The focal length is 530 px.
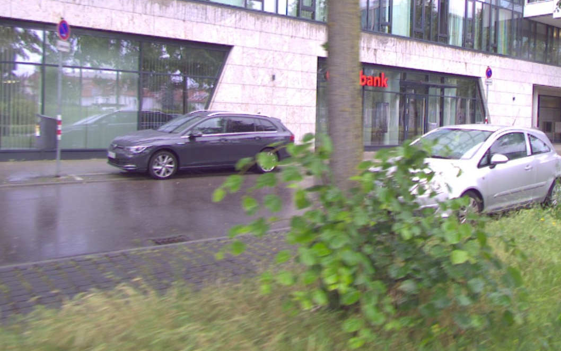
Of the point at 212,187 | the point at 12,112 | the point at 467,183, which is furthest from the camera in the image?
the point at 12,112

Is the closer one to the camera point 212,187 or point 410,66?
point 212,187

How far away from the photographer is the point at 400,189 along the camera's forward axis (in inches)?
280

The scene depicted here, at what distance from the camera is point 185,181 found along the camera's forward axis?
1180cm

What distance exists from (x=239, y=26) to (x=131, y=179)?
7.62 meters

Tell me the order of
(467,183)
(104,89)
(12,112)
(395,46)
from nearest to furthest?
(467,183) < (12,112) < (104,89) < (395,46)

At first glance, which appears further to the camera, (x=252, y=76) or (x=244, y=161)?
(x=252, y=76)

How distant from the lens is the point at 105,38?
1574 cm

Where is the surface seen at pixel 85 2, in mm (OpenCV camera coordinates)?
(-5297, -4546, 14749)

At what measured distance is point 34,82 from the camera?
1475 centimetres

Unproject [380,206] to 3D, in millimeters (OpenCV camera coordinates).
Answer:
(1370, 410, 7142)

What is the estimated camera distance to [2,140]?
47.5 ft

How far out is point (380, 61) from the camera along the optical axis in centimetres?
2091

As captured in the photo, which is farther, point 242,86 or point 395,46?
point 395,46

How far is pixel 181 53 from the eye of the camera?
17.9 m

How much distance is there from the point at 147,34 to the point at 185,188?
6813 mm

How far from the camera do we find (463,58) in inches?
939

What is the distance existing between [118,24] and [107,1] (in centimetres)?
65

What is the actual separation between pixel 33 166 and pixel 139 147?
11.5ft

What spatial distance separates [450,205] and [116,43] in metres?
12.3

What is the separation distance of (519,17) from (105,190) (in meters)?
24.5

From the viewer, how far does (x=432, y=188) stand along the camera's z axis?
6.80 m

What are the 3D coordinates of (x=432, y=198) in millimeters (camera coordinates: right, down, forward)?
(1987, 297, 6715)
